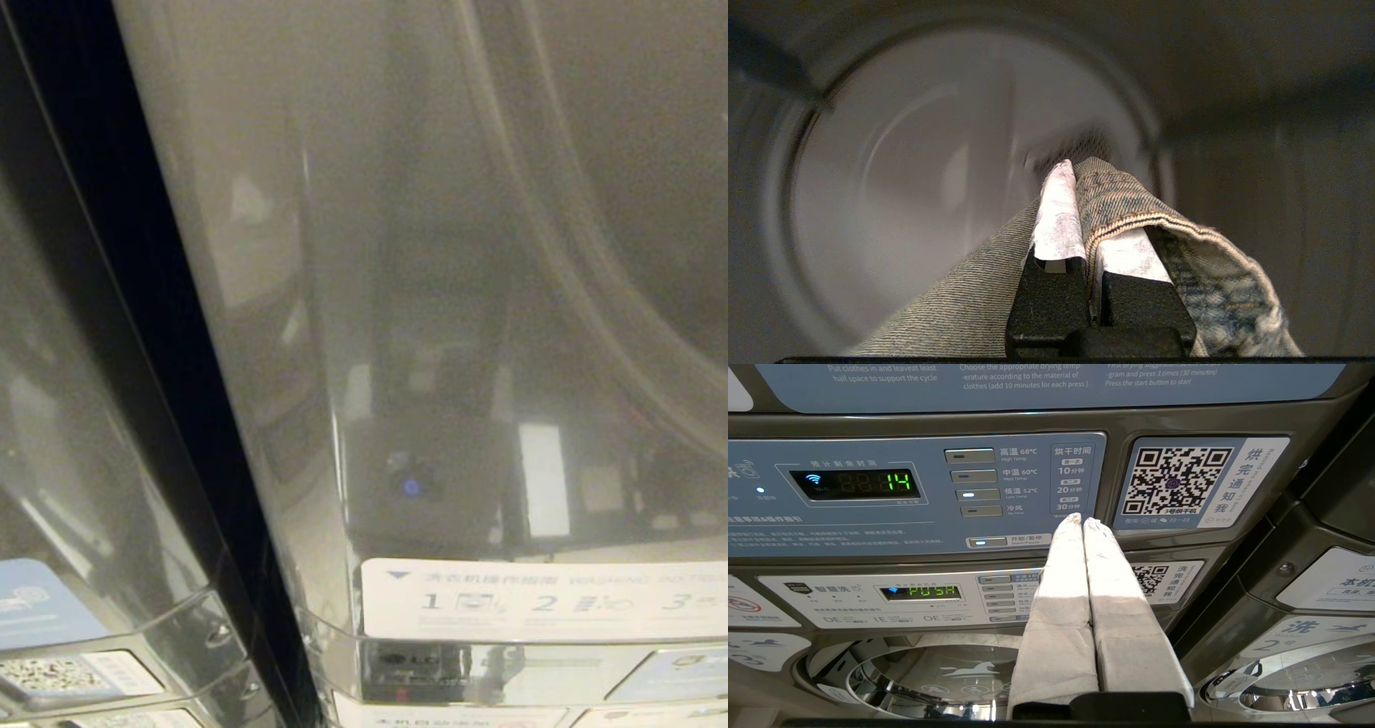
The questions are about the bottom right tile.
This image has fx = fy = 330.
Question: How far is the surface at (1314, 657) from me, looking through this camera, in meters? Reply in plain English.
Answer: The surface at (1314, 657) sits 0.566 m from the camera.

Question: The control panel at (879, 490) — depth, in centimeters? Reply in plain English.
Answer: The camera is separated from the control panel at (879, 490) by 20.5 cm.

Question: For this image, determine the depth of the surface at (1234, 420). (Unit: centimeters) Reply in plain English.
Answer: The surface at (1234, 420) appears at a camera distance of 19.0 cm.

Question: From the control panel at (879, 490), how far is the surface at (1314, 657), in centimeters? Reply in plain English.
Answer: Measured in 3D, the distance from the control panel at (879, 490) to the surface at (1314, 657) is 70.4 cm.

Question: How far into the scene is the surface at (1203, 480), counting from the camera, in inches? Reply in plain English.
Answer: In camera coordinates, the surface at (1203, 480) has a depth of 8.9 in.

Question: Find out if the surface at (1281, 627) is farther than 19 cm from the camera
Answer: Yep.

